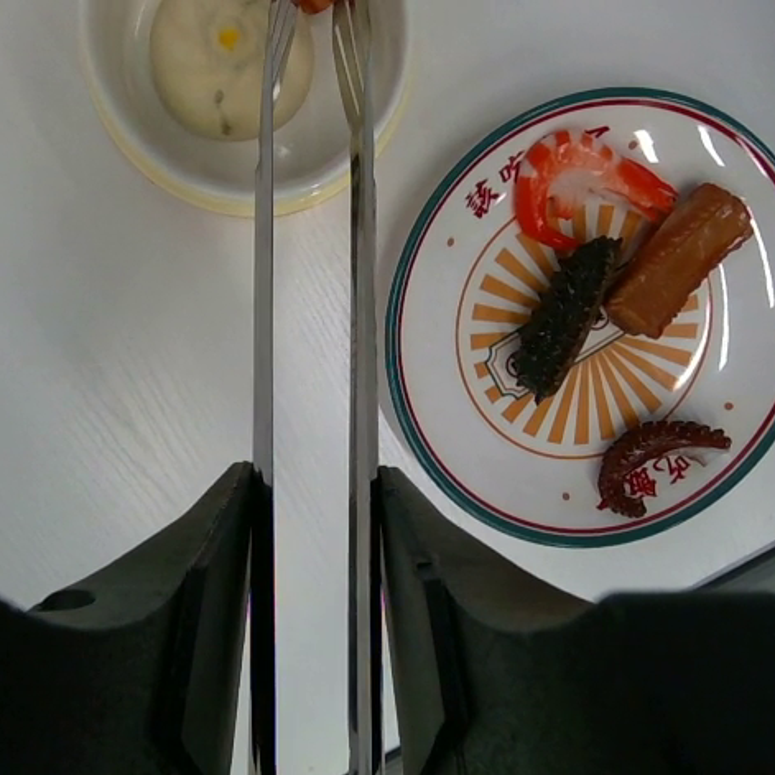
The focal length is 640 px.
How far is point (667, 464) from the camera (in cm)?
30.9
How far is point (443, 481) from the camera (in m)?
0.286
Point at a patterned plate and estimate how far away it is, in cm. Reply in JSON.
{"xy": [517, 461], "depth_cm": 30.4}
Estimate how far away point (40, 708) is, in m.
0.045
